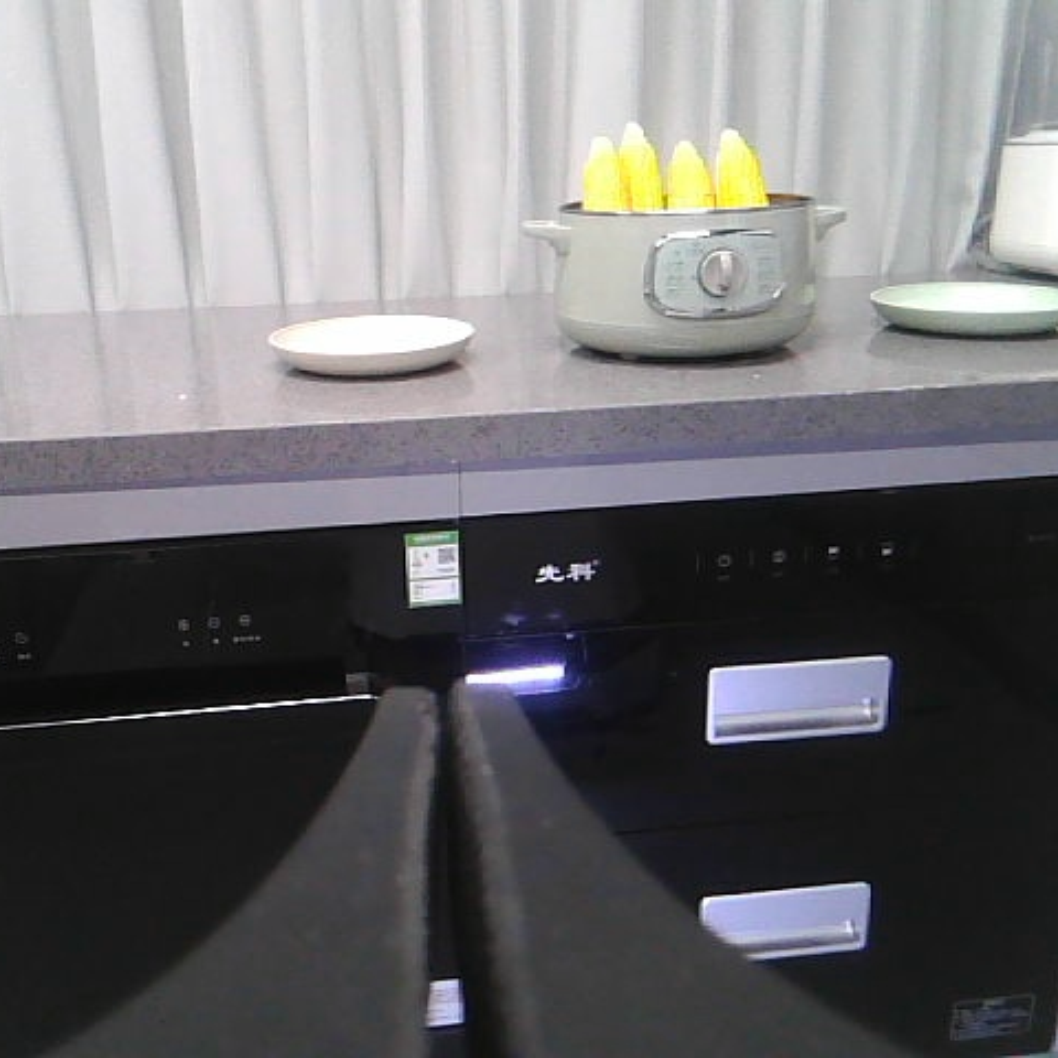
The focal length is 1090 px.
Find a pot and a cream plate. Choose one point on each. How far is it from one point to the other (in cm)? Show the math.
Pot: pixel (668, 281), depth ≈ 94.3 cm
Cream plate: pixel (986, 314), depth ≈ 102.8 cm
Gap in the image plane ≈ 31.2 cm
Depth gap = 102.8 − 94.3 = 8.5 cm
Distance = √(gap in the image plane² + depth gap²) = √(31.2² + 8.5²) = 32.3 cm
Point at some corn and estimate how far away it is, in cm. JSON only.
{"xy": [688, 177], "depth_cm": 110.4}
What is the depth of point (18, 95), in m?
1.344
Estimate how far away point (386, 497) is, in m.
0.876
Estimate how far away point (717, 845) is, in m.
1.013
